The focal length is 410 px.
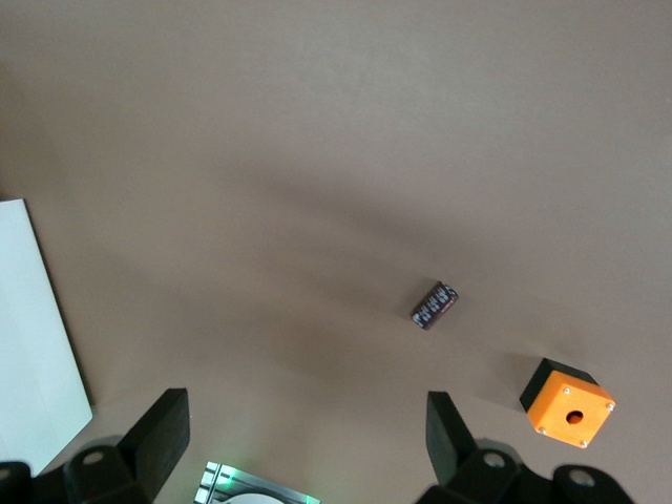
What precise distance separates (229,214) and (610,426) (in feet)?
2.038

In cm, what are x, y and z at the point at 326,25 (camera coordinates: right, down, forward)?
(-1.4, -25.9, 45.9)

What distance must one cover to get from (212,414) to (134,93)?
0.472 meters

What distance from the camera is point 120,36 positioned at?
0.479m

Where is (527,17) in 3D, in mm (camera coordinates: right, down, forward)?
(208, -260, 442)

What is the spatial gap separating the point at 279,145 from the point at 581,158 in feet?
1.191

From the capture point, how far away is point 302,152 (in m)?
0.503

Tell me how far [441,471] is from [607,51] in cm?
50.7

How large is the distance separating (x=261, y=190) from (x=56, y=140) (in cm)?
27.6

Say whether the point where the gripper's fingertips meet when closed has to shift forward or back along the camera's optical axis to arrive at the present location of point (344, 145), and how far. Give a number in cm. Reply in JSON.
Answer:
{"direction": "forward", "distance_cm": 33.3}

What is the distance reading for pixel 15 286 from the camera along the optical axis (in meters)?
0.524

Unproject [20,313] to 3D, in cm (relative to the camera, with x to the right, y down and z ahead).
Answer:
(-41.7, 7.8, 52.7)

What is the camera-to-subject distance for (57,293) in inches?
23.17

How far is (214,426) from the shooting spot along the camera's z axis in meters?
0.640

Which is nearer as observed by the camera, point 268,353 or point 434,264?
point 434,264

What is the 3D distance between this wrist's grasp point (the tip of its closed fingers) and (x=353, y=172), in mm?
379

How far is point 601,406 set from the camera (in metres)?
0.505

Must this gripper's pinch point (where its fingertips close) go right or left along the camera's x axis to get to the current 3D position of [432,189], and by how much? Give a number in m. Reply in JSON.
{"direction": "right", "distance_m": 0.127}

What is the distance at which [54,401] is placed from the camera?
570mm

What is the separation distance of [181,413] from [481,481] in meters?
0.104

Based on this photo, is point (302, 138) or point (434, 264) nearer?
point (302, 138)

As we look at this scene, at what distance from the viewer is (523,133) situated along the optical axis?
478 millimetres

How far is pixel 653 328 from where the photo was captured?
1.760 feet

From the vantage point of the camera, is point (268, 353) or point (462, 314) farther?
point (268, 353)

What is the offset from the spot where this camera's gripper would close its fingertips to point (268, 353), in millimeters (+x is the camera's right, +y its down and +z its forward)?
(-92, 86, 428)
